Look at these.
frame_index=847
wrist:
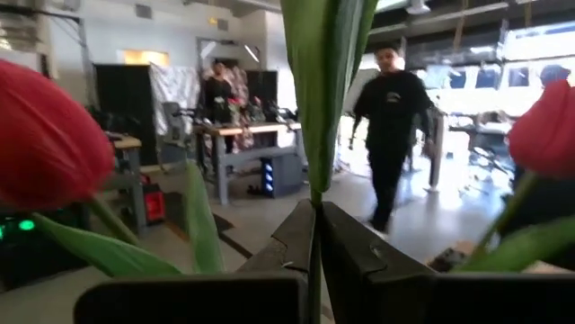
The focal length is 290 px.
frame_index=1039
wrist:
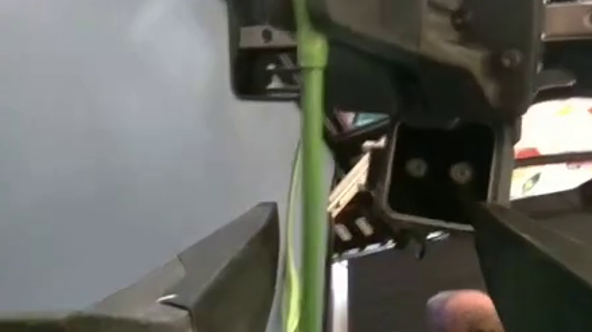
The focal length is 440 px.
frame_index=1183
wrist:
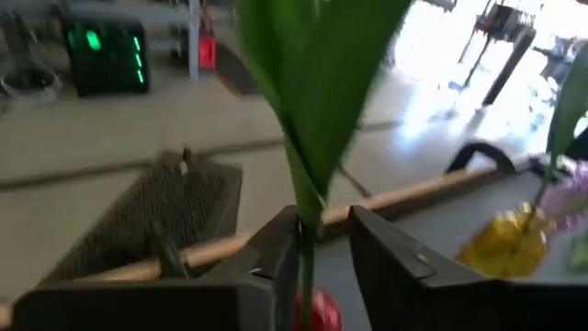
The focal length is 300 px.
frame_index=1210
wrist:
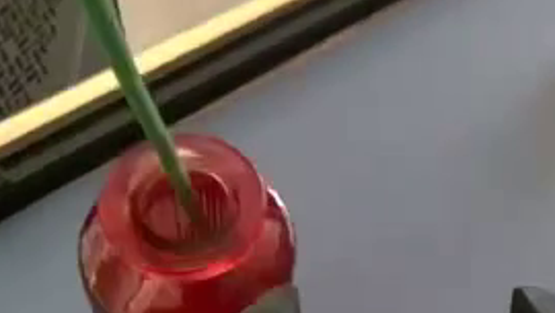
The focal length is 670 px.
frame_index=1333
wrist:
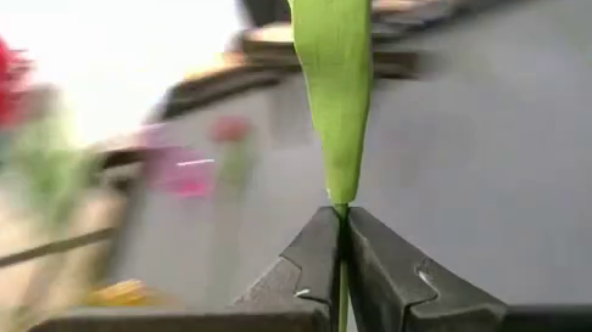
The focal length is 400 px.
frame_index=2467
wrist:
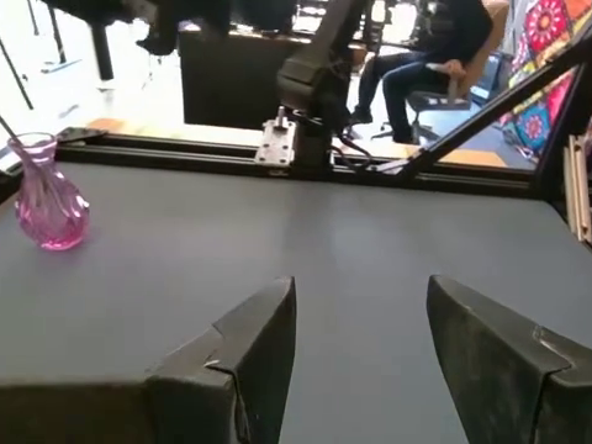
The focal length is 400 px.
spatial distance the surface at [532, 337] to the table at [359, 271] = 0.4 meters.
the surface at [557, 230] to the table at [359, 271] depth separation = 0.1 meters.
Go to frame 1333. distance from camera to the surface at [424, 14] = 0.6 meters.
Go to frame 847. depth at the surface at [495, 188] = 3.6 meters.
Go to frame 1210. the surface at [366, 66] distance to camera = 0.3 meters.
